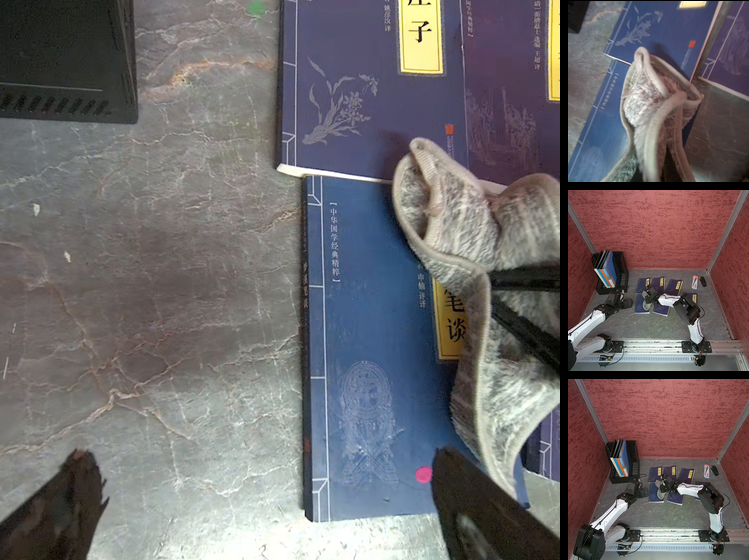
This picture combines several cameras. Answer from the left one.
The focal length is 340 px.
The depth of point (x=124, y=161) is 19.3 cm.
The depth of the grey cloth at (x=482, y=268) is 19.5 cm.
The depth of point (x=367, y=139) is 22.6 cm.
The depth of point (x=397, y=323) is 21.3 cm.
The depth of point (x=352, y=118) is 22.7 cm.
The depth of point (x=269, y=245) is 21.0 cm.
